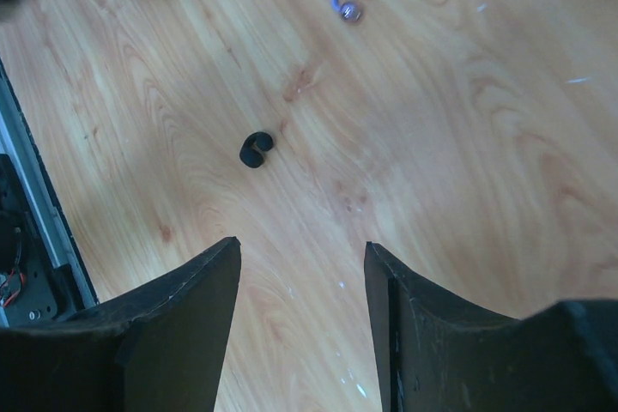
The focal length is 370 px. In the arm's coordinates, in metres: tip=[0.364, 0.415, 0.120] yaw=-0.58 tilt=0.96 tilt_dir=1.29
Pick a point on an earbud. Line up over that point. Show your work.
Earbud: pixel (259, 137)
Where the gripper would land: (367, 234)
Offset right in the picture ~ -0.074 m
Offset up in the picture ~ 0.067 m
Picture right, in the arm's axes = (cos(yaw), sin(yaw)) = (cos(-0.58), sin(-0.58)) = (0.836, -0.548)
Picture up, in the arm's axes = (-sin(yaw), cos(yaw)) = (0.548, 0.836)
Move = offset right * picture right + offset up * picture up = -0.074 * (0.836, -0.548) + 0.067 * (0.548, 0.836) = (-0.025, 0.097) m
New position = tip + move = (0.364, 0.415) + (-0.025, 0.097) = (0.339, 0.512) m
Length of the move = sqrt((-0.025)**2 + 0.097**2) = 0.100 m
Lined up to begin with (within 0.02 m)? 0.100 >= 0.02, so no
